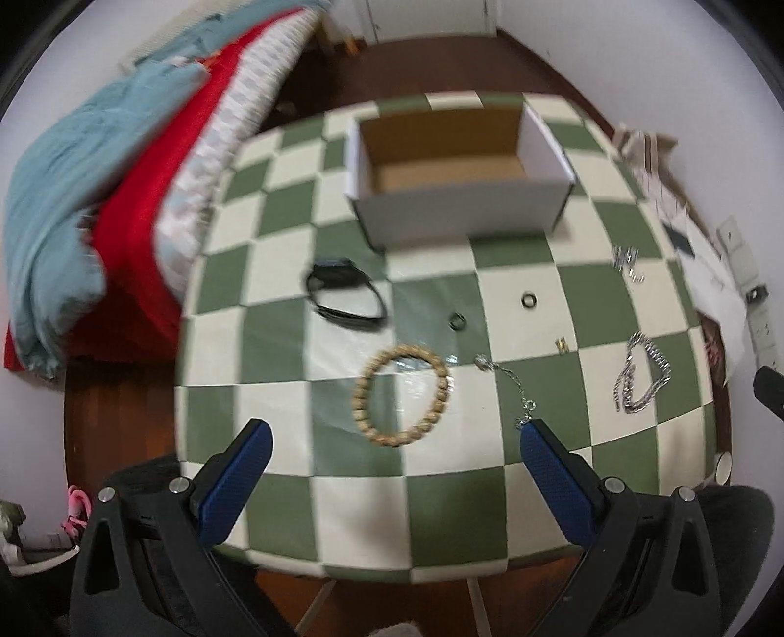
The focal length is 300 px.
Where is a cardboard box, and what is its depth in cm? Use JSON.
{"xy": [428, 175], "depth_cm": 28.7}
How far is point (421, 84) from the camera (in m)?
1.051
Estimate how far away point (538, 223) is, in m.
0.237
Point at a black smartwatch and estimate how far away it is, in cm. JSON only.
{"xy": [330, 273], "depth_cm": 24.5}
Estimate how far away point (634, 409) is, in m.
0.190
